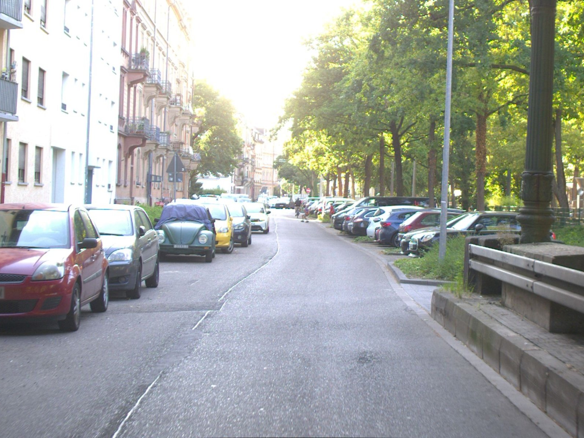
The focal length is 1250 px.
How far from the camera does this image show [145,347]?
13284mm

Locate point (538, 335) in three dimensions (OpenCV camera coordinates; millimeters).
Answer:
(2259, 1060, 11482)

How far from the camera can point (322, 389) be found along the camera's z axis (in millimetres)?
10199

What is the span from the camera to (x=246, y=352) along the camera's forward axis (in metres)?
12.8

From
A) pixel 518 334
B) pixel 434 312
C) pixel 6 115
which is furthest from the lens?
pixel 6 115

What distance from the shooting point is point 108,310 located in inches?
656

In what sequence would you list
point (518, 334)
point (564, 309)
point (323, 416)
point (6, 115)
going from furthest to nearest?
1. point (6, 115)
2. point (518, 334)
3. point (564, 309)
4. point (323, 416)

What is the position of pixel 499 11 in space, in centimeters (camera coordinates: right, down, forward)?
(453, -451, 2730)

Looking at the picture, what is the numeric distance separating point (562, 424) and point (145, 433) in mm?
2844

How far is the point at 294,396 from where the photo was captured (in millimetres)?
9954

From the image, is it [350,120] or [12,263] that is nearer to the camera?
[12,263]

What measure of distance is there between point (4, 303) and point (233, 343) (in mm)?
2526

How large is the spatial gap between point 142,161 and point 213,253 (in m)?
44.5

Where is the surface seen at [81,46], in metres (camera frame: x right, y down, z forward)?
(-8.31, -6.78, 49.48)

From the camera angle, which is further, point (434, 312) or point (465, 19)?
point (465, 19)

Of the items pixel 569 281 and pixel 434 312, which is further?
pixel 434 312

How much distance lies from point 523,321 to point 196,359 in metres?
3.29

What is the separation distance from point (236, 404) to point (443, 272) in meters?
16.0

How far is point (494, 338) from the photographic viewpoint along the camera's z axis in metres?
11.8

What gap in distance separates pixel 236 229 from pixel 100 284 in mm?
20864

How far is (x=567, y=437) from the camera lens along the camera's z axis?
326 inches

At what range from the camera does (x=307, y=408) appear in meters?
9.36

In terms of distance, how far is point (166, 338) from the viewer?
14005mm
